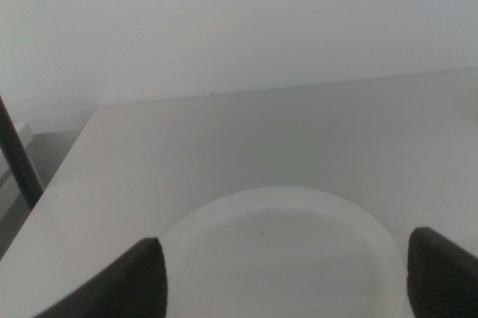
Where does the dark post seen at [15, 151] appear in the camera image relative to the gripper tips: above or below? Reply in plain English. In the camera image, the dark post seen at [15, 151] is above the gripper tips.
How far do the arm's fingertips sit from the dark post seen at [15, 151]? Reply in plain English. The dark post seen at [15, 151] sits 38.8 cm from the gripper's fingertips.
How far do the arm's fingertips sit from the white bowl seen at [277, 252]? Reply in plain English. The white bowl seen at [277, 252] sits 20.6 cm from the gripper's fingertips.
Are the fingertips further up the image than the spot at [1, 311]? Yes.
